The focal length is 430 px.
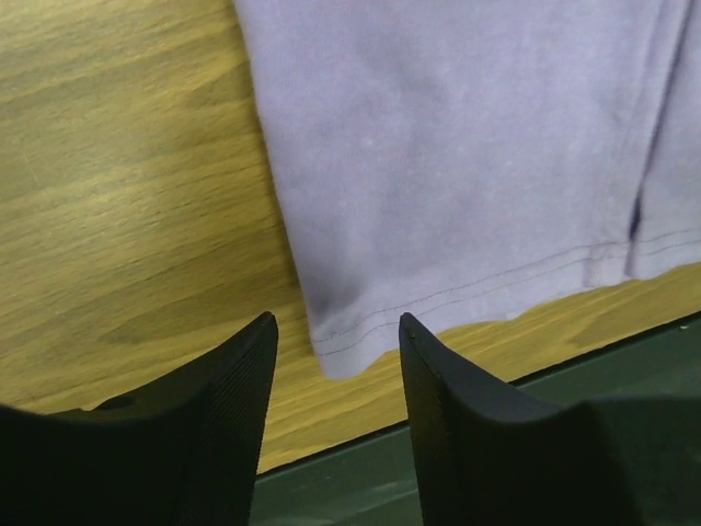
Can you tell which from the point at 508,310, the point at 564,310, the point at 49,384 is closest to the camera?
the point at 49,384

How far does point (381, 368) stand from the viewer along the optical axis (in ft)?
0.659

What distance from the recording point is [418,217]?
0.530 feet

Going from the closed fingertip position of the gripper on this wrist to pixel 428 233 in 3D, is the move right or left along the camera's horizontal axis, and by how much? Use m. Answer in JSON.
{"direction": "right", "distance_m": 0.036}

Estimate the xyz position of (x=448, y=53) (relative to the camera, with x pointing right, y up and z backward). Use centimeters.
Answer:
(2.9, 6.6, -13.1)

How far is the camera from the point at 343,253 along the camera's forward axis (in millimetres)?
160

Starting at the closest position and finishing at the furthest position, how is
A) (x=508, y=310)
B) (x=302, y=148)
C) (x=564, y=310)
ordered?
(x=302, y=148)
(x=508, y=310)
(x=564, y=310)

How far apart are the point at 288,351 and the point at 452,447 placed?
0.396 ft

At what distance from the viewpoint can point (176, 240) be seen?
142 millimetres

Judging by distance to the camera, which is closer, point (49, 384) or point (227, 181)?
point (227, 181)

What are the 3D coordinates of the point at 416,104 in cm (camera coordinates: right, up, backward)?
(2.0, 5.3, -13.8)

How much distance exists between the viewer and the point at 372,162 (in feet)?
0.474

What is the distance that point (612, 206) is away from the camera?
17.6 cm

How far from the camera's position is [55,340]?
0.150 meters

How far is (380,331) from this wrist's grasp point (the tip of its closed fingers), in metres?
0.036

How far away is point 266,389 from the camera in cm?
12.9

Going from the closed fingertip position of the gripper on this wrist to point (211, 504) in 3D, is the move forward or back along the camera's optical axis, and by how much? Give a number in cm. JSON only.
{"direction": "back", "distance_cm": 6.8}

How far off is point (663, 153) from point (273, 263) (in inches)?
6.25

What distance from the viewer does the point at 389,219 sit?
0.520ft

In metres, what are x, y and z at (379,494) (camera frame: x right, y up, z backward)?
(0.016, -0.140, -0.264)

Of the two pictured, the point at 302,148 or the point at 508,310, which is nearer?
the point at 302,148

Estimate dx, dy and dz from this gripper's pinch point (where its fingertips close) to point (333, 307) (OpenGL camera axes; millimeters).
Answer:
(-1, 4, -16)

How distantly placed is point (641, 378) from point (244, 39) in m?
0.291

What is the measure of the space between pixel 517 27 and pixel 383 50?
0.044 m

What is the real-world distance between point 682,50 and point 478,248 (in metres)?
0.097

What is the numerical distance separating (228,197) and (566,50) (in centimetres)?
12.2

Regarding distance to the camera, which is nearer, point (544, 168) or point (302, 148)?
point (302, 148)
